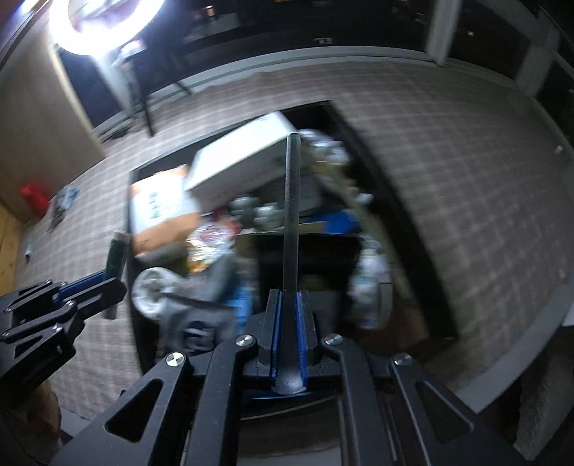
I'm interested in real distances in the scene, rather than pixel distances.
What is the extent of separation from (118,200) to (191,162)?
15.7 centimetres

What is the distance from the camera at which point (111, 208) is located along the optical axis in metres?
0.295

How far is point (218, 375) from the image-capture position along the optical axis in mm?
59

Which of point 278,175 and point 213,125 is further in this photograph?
point 213,125

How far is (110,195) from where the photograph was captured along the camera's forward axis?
0.308 m

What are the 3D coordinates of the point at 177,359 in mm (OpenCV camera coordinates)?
(-40, 46, 66)

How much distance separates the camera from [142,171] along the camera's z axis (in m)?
0.261

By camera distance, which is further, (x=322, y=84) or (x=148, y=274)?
(x=322, y=84)

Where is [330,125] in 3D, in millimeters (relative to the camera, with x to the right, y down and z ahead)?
(57, -140, 269)

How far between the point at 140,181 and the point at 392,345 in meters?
0.334

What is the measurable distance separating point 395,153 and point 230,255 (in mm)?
259

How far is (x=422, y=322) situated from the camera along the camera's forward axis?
18.7cm

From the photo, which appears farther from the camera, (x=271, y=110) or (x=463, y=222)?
(x=271, y=110)

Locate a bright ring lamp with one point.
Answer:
[109,18]

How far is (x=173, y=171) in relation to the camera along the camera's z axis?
23.7 centimetres

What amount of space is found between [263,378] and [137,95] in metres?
0.579

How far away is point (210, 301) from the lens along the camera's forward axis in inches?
6.53

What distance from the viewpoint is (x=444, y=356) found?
0.174 m

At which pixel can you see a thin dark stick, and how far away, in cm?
(291, 226), 11.8 cm
